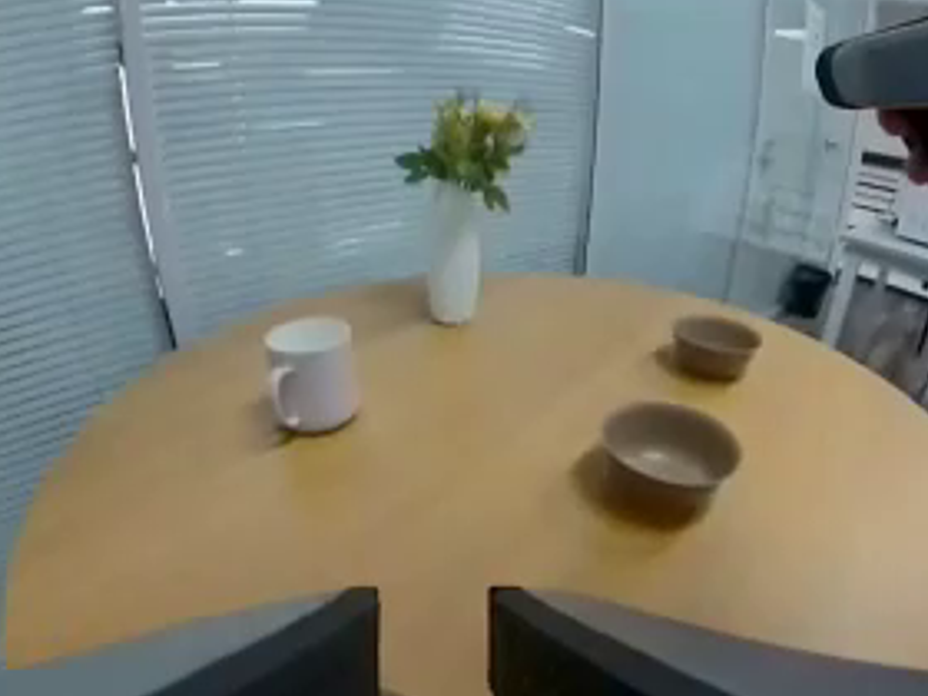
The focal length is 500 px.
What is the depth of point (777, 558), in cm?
31.1
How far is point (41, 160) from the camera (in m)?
0.623
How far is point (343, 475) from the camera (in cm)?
42.7
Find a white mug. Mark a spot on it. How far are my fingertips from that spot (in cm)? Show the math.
Where the fingertips would meet: at (460, 576), depth ≈ 11.0 cm
White mug: at (313, 376), depth ≈ 44.5 cm
Forward = object depth - fingertip depth = 44.5 - 11.0 = 33.5 cm
Right of the fingertips ≈ -11.0 cm
Down from the fingertips ≈ -2.7 cm
Total distance = √(forward² + right² + down²) = √(33.5² + (-11.0)² + (-2.7)²) = 35.4 cm
